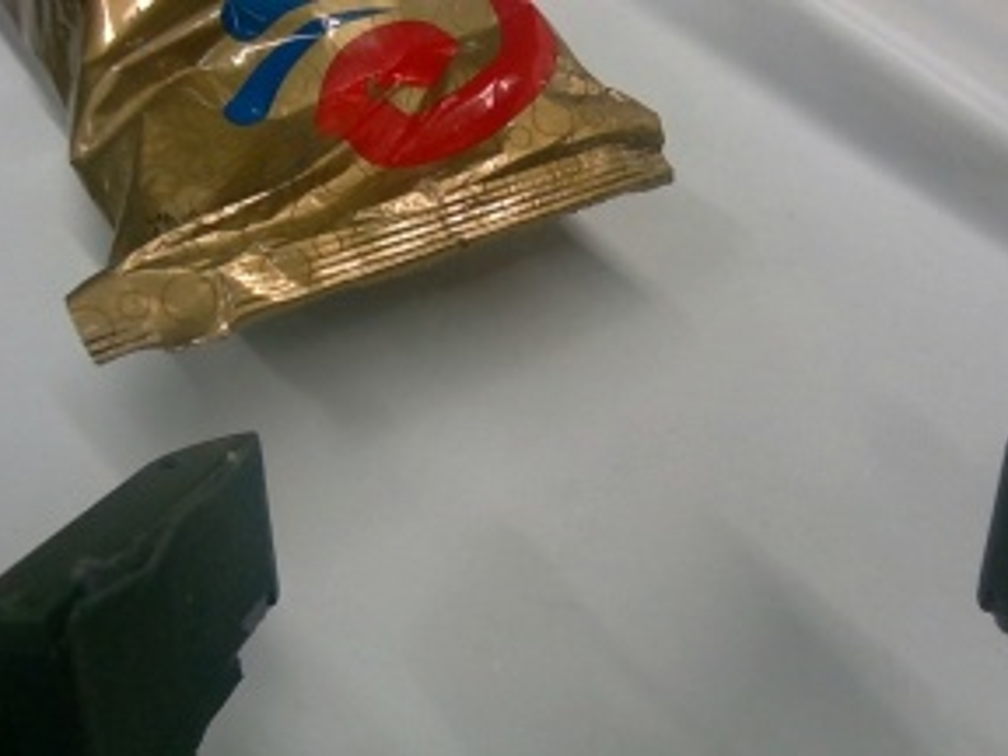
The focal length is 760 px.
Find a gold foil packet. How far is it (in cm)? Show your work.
Location: (320, 138)
Opposite edges: (86, 175), (578, 66)
Apparent span = √((578 - 86)² + (175 - 66)²) = 504 px
True span ≈ 8.5 cm
Distance = focal length · true span / apparent span = 760 · 8.5 / 504 = 12.8 cm
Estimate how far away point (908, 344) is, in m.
0.153
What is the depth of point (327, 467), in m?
0.135
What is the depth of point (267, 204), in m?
0.114
